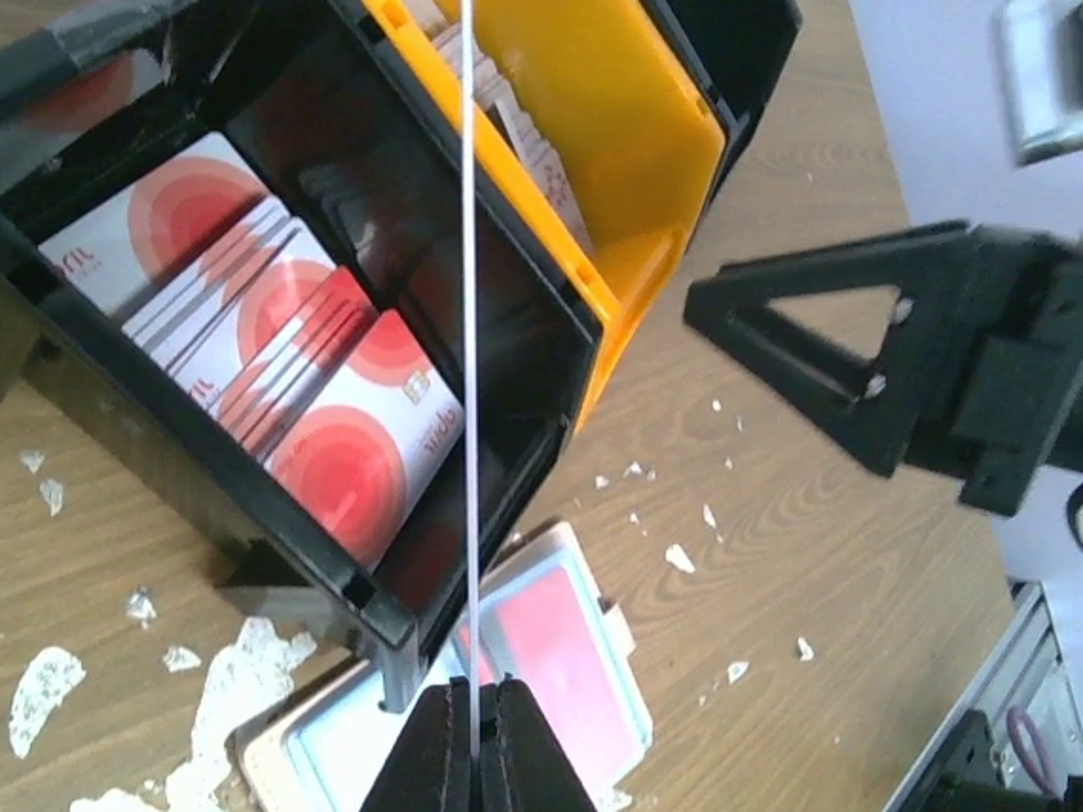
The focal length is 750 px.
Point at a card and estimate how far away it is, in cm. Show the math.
Position in the image: (120, 251)
Endpoints: (131, 186), (185, 266)
Size in the image = √((185 − 131)² + (266 − 186)²) = 97 px
Actual size ≈ 2.7 cm
Distance from the camera = focal length × actual size ÷ size in the image = 750 × 2.7 ÷ 97 = 20.9 cm
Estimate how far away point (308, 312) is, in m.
0.239
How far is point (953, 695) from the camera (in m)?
0.535
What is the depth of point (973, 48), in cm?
59.3
